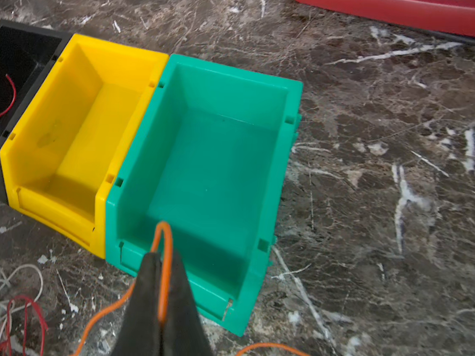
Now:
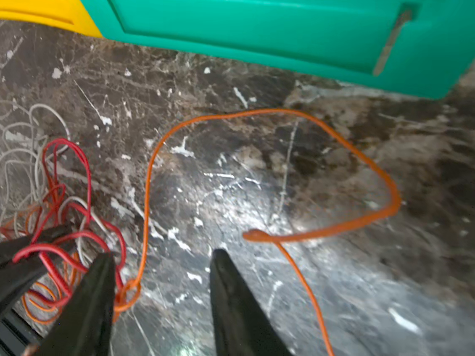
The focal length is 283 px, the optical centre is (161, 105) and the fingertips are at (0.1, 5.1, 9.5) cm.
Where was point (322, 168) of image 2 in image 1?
out of view
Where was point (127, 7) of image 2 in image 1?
[126, 254]
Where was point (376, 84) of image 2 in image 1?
[222, 325]
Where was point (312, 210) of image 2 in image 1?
out of view
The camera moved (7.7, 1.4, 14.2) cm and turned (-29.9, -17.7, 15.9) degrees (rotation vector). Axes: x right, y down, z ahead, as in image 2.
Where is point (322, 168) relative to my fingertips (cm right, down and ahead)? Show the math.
Match in image 1: out of view, so can't triangulate
Depth by eye: about 11.6 cm
Right of the camera: about 6.6 cm
Down from the camera: about 2.4 cm
Offset = (right, down, depth) - fingertips = (6.6, 2.4, 11.6) - (0.1, 5.1, 9.5) = (6.5, -2.7, 2.1) cm
If I closed now, would that point be between the fingertips? no
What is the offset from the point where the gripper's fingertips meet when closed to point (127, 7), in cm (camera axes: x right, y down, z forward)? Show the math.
Match in image 1: (126, 254)
Lens distortion: small
Without the rotation = (126, 254) rotated by (29.9, 17.7, -15.9) degrees = (233, 88)
Shift in x = 233 - 127 = 106 px
Pixels from centre = 233 - 161 = 72 px
Depth = (focal length * move right - pixels from centre * move ahead) / shift = (283 * 7.7 - 72 * 14.2) / 106 = (2179.1 - 1022.4) / 106 = 1156.7 / 106 = 10.9 cm
Right of the camera: about -1.3 cm
Down from the camera: about -3.5 cm
Offset = (right, down, depth) - fingertips = (-1.3, -3.5, 10.9) - (0.1, 5.1, 9.5) = (-1.4, -8.6, 1.4) cm
If I closed now, would that point be between the fingertips? no
